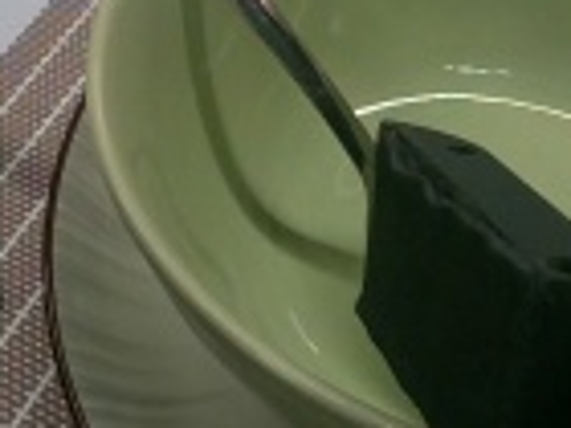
For the log: distance between the surface at (95, 87) and the surface at (524, 10)? Answer: 9.5 cm.
How far off is the surface at (112, 271) from whoever took this picture? Answer: 15.3 cm.
Is the surface at (511, 144) less than 10 cm away from where the picture was taken? (yes/no) Answer: No.
distance camera the surface at (524, 10) Answer: 17.7 cm.
Checking: how far is the surface at (271, 79) from my camera right now? Answer: 17.0 cm.
What's the distance from my viewpoint to the surface at (328, 6)? Answer: 16.9 cm.
